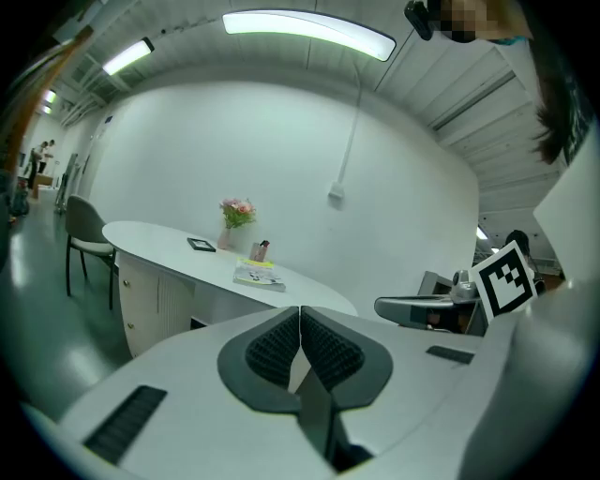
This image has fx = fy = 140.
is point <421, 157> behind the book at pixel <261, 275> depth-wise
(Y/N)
Y.
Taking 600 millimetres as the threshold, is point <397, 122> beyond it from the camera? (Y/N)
Y.
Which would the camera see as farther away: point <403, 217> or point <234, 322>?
point <403, 217>
